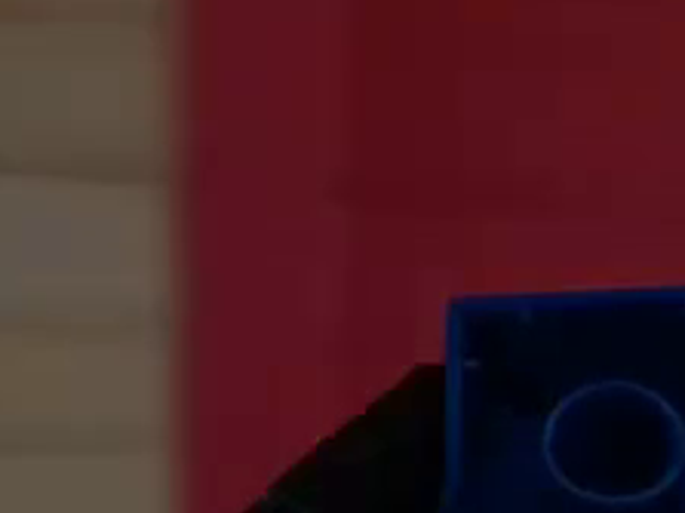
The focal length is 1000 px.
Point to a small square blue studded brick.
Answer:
(612, 483)

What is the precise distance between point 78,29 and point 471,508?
0.451 ft

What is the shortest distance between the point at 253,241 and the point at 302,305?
0.050 feet

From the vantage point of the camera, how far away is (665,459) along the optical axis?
8.5 cm

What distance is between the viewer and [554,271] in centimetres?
18.6

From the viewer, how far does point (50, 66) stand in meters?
0.193

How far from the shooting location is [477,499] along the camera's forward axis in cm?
8.4

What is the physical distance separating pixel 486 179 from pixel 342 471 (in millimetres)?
112

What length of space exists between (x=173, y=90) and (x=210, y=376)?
0.054 m

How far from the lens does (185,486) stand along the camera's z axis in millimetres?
203

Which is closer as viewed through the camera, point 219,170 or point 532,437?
point 532,437

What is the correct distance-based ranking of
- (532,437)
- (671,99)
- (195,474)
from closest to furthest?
(532,437), (671,99), (195,474)

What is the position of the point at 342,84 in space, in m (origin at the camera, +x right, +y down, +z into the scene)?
(0.001, -0.032, 0.186)

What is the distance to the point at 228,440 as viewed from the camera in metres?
0.200

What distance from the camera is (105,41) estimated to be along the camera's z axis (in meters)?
0.191

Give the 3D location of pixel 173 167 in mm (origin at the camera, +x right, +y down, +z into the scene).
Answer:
(-30, -17, 193)

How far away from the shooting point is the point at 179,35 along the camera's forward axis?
0.189 m
